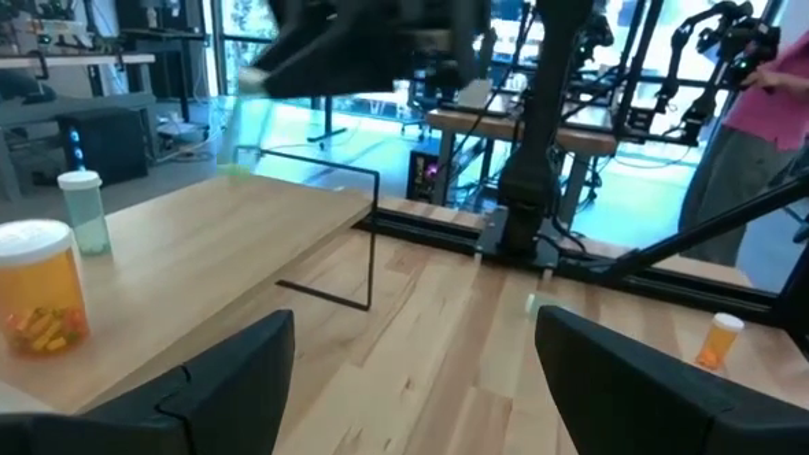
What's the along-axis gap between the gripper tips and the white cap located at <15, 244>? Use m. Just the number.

0.110

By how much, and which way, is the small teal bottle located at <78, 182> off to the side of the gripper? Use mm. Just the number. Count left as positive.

228

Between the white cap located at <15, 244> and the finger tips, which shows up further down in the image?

the finger tips

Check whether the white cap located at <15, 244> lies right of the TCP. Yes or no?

no

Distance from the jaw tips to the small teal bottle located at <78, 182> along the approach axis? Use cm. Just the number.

22.4

